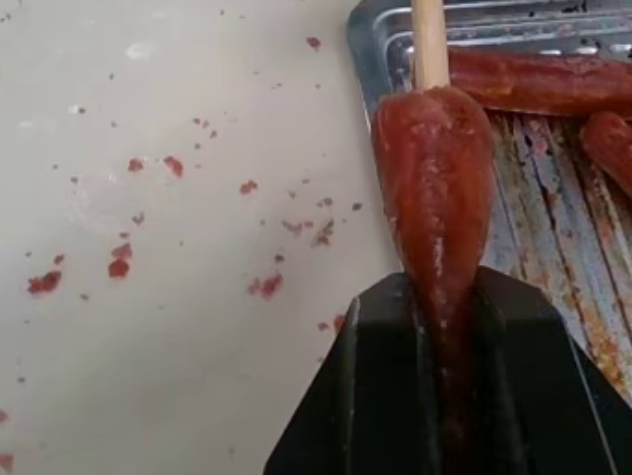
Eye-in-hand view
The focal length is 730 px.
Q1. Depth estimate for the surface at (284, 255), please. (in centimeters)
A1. 19.4 centimeters

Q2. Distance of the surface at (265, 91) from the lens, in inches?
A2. 8.3 inches

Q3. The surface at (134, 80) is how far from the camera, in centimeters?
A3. 21.0 centimeters

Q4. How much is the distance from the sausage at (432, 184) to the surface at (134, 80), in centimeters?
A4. 14.0 centimeters

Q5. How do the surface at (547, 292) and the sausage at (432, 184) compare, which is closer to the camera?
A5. The sausage at (432, 184)

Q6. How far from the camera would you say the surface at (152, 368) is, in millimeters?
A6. 182 millimeters

